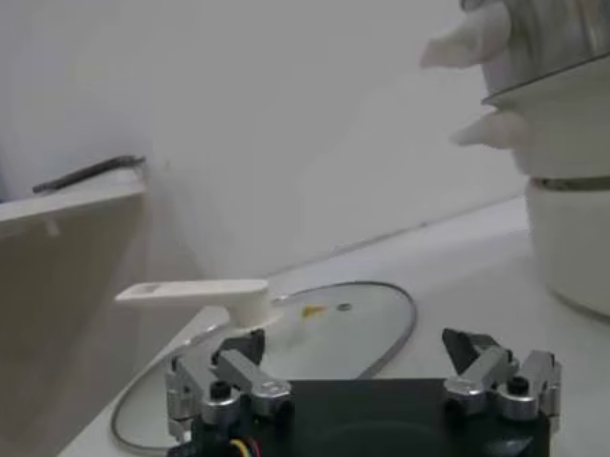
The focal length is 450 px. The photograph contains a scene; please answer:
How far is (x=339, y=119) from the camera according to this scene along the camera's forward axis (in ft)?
2.32

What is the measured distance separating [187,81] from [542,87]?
2.007 ft

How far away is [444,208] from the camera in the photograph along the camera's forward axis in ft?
2.33

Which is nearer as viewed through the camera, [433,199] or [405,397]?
[405,397]

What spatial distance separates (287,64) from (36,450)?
88.5cm

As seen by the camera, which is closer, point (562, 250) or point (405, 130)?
point (562, 250)

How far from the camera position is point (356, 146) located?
71.2 centimetres

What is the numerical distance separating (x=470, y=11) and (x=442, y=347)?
0.745ft

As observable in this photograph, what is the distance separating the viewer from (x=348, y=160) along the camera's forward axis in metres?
0.72

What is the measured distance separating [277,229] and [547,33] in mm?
567

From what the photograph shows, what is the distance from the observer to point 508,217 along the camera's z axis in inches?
23.38

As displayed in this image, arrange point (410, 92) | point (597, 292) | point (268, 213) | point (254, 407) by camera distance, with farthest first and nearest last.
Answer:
point (268, 213) > point (410, 92) > point (597, 292) > point (254, 407)

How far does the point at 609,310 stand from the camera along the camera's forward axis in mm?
247

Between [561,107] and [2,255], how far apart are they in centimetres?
91.9

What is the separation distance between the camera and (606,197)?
224 millimetres

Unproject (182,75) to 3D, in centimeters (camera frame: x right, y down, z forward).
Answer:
(-19.5, -24.4, 73.2)

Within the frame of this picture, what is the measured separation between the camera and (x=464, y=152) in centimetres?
69.1

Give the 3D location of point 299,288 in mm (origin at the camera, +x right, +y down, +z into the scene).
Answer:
(-7, 83, 624)

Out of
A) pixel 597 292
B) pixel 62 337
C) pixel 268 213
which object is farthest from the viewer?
pixel 62 337

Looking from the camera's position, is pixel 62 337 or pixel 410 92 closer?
pixel 410 92

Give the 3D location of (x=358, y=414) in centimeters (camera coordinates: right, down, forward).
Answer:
(1.8, 6.1, 14.6)

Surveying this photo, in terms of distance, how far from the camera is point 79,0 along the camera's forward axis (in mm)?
735

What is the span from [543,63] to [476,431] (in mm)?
191
